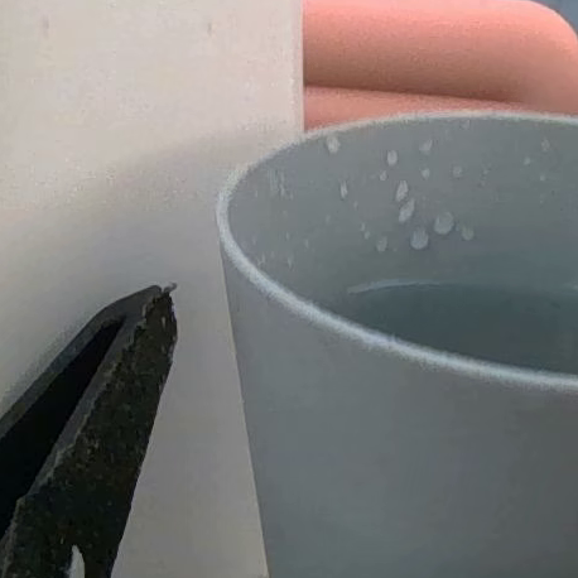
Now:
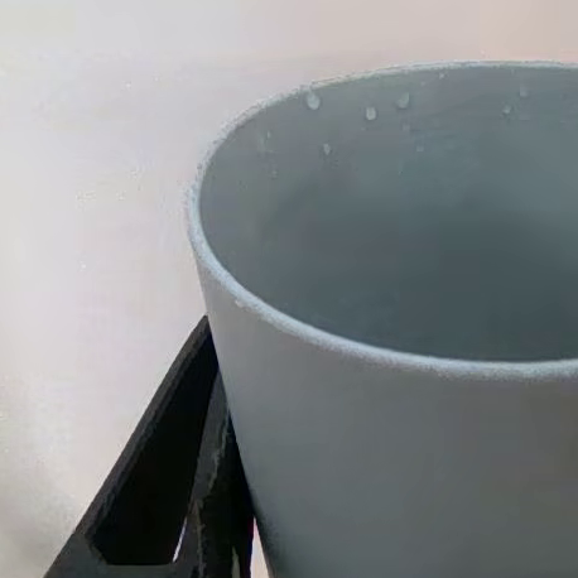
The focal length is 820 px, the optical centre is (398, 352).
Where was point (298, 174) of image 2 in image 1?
moved
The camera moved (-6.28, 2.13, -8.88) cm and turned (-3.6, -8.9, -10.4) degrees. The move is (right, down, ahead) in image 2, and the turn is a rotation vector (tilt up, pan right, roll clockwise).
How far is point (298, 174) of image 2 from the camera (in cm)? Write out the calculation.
Same point in image 1: it moved, so can't triangulate
Depth ≈ 10.8 cm
